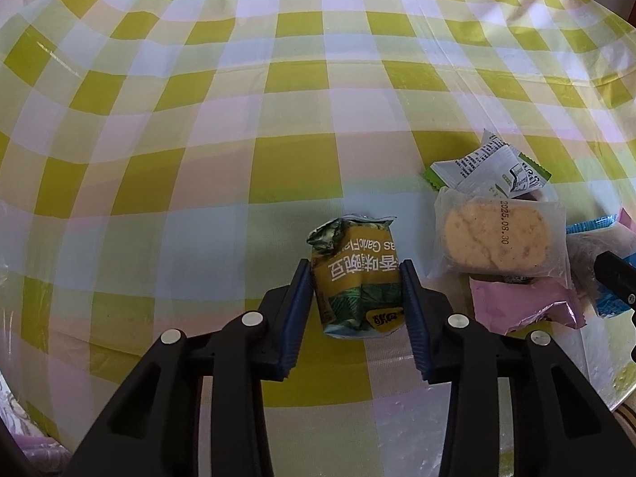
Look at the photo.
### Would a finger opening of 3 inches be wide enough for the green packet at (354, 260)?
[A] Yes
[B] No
[A]

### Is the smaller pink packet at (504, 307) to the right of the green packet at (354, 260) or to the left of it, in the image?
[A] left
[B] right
[B]

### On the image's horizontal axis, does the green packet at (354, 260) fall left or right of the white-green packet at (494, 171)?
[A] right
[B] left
[B]

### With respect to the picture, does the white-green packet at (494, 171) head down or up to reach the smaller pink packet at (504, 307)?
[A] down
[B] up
[A]

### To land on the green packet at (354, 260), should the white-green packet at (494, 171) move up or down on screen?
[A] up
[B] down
[B]

